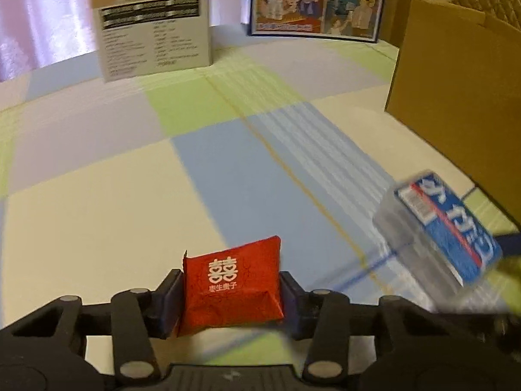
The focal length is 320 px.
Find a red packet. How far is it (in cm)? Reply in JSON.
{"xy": [233, 286], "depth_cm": 13.4}
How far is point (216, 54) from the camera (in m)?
0.384
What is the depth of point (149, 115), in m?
0.283
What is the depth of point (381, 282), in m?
0.168
